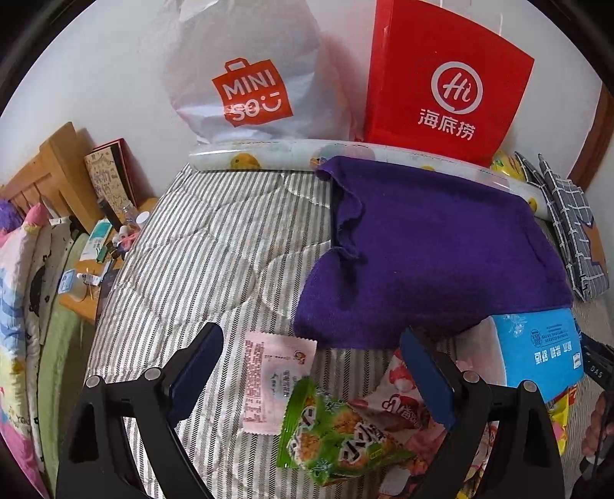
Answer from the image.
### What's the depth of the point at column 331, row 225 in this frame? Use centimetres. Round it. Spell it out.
twenty-one centimetres

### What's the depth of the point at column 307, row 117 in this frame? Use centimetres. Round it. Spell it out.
twenty-seven centimetres

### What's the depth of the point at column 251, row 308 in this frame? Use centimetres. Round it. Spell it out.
twenty centimetres

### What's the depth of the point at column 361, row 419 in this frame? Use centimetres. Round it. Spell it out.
twelve centimetres

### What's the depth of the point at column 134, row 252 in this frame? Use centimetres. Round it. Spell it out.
twenty-three centimetres

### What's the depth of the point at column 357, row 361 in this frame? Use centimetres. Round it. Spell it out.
eighteen centimetres

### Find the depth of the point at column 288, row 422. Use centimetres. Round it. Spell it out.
thirteen centimetres

